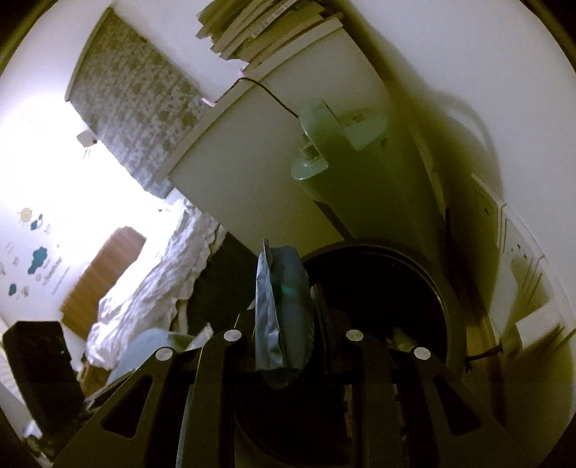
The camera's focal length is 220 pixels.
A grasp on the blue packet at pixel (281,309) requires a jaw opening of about 2.4 centimeters.
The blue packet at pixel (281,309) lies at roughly 8.7 centimeters from the camera.
